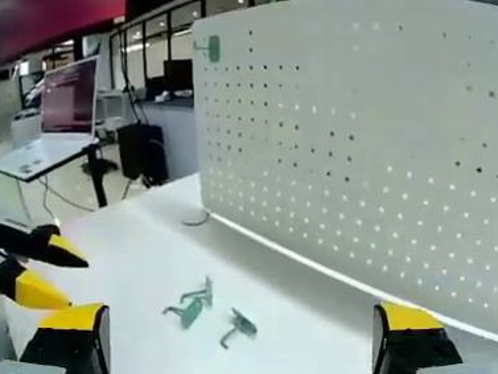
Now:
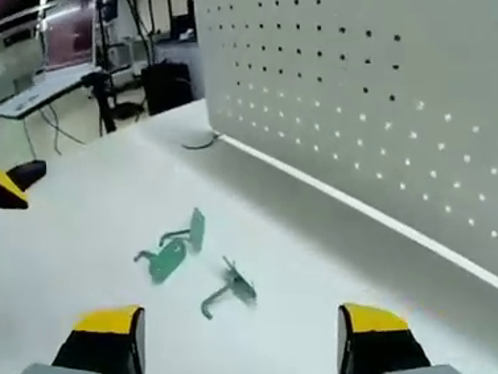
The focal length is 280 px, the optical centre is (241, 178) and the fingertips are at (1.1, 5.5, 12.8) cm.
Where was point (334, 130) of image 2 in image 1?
[305, 217]
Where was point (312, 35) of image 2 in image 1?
[292, 146]
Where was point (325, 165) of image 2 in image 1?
[298, 242]
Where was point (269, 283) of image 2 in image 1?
[267, 325]
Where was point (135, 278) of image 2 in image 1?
[165, 326]
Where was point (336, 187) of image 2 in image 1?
[307, 257]
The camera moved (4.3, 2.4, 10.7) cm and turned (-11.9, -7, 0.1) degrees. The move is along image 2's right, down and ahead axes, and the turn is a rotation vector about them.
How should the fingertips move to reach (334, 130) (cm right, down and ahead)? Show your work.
In image 1: (305, 217)
Lens distortion: too large to triangulate
Depth by eye: about 26.5 cm
Right of the camera: about 9.4 cm
Down from the camera: about -4.9 cm
Offset = (right, down, depth) - fingertips = (9.4, -4.9, 26.5) - (1.1, 5.5, 12.8) = (8.3, -10.4, 13.7) cm
Would the fingertips close on that exact spot? no
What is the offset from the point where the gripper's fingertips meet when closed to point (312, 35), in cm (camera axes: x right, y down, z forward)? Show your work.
In image 1: (292, 146)
Lens distortion: too large to triangulate
Depth by eye: about 23.4 cm
Right of the camera: about 6.8 cm
Down from the camera: about -13.7 cm
Offset = (right, down, depth) - fingertips = (6.8, -13.7, 23.4) - (1.1, 5.5, 12.8) = (5.7, -19.2, 10.6) cm
Would the fingertips close on that exact spot? no
